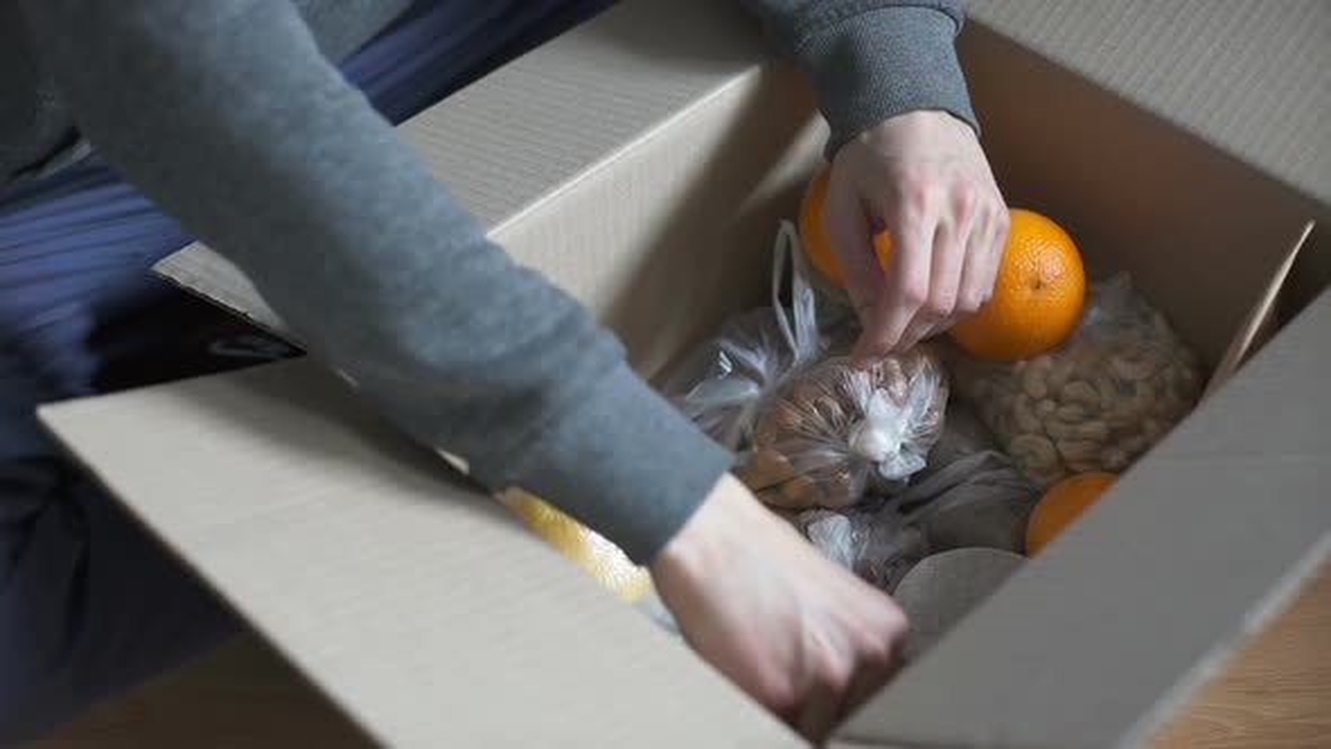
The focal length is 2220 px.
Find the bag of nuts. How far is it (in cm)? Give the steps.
Location: (1088, 389)
Edges: (991, 429), (1190, 348)
Span in the image = √((1190 − 991)² + (429 − 348)²) = 215 px
Real span ≈ 12.5 cm
Distance = focal length × real span ÷ span in the image = 2220 × 12.5 ÷ 215 = 129.1 cm
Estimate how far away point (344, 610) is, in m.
1.006
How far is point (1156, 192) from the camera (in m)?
1.291
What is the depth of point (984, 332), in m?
1.299
